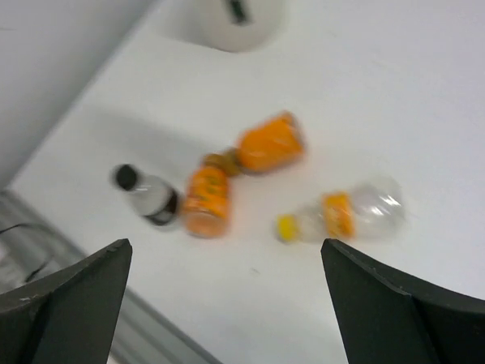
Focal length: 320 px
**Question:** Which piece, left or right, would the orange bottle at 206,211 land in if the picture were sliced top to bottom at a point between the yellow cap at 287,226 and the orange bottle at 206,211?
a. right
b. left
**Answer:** b

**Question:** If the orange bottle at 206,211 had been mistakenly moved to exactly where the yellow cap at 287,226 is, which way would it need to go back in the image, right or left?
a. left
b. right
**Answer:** a

